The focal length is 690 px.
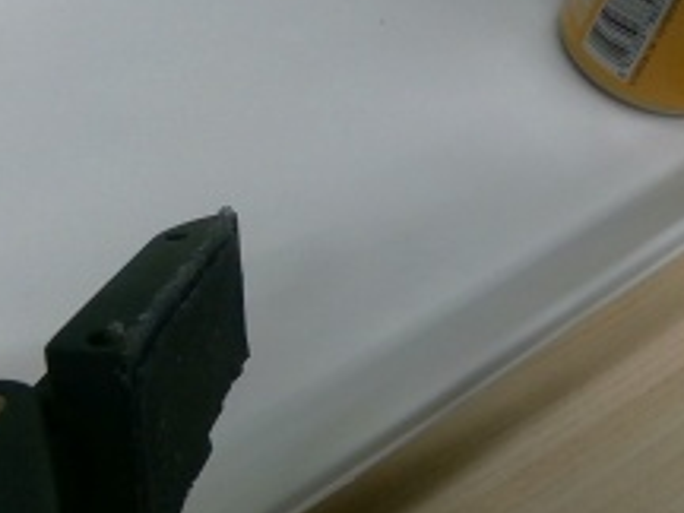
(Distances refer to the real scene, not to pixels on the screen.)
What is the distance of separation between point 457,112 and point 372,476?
0.327 ft

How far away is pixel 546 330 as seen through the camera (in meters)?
0.140

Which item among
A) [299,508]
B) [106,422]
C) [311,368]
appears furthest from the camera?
[311,368]

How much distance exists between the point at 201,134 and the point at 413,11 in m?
0.076

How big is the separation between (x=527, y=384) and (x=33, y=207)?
0.125 metres

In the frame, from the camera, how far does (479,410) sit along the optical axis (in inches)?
5.95

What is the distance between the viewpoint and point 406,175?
18.0 cm

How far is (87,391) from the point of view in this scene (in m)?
0.071

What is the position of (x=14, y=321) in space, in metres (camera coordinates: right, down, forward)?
(-0.072, 0.014, 0.162)

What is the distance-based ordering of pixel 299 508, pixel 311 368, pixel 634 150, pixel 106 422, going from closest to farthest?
pixel 106 422 → pixel 299 508 → pixel 311 368 → pixel 634 150

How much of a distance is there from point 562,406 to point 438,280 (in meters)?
0.041

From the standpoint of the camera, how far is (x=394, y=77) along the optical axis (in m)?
0.195

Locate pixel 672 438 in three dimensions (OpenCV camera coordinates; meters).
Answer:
(0.073, 0.040, 0.147)

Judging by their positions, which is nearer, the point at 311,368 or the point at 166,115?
the point at 311,368

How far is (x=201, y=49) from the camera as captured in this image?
20.0 centimetres

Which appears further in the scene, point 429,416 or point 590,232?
point 590,232

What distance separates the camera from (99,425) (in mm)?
72

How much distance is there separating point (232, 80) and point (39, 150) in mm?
53

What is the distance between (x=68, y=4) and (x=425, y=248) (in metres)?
0.130

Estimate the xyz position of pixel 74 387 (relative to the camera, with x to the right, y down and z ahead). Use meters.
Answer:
(-0.026, 0.013, 0.072)

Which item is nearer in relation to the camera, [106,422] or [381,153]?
[106,422]

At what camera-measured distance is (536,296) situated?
158mm

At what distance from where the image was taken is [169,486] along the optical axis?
7.8 cm
